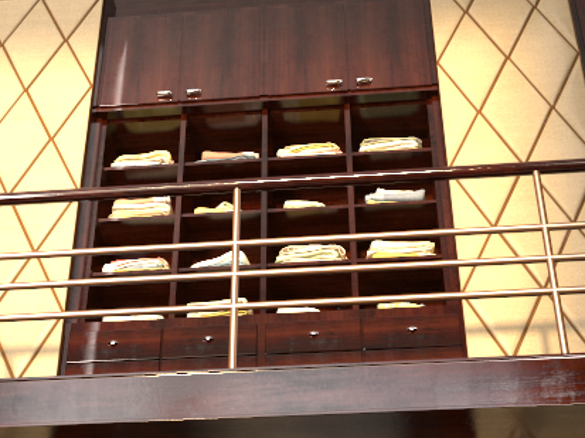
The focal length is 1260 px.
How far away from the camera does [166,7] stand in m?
6.25

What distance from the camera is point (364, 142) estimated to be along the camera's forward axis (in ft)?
17.6

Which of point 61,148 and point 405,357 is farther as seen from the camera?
point 61,148

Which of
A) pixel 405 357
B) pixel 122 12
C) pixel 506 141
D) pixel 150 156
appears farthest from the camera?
pixel 122 12

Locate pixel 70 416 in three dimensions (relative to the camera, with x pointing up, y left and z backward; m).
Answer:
(-0.57, 0.65, -3.65)

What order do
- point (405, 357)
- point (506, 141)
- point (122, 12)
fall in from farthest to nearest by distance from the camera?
point (122, 12) > point (506, 141) > point (405, 357)

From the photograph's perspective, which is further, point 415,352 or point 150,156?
point 150,156

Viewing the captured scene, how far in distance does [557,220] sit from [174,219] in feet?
4.99

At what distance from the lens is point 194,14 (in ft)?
18.9

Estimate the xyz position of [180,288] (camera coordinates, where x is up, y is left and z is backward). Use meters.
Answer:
(-0.28, 0.45, -5.05)

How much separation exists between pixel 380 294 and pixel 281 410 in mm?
1598

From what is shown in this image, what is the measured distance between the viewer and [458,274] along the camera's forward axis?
4.76m

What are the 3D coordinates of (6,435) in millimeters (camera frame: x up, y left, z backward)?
(-637, 842, -3682)

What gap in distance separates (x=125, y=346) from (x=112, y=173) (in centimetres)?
95

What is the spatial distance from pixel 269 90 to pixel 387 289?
1025 millimetres

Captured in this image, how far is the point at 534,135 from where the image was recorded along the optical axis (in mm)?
5077

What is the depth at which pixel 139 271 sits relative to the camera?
5017mm

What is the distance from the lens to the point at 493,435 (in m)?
3.68

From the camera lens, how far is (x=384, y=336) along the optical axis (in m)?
4.65

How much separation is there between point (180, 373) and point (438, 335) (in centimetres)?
127

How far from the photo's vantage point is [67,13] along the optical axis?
5748mm

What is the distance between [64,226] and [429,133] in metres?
1.57

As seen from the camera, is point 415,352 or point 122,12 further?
point 122,12
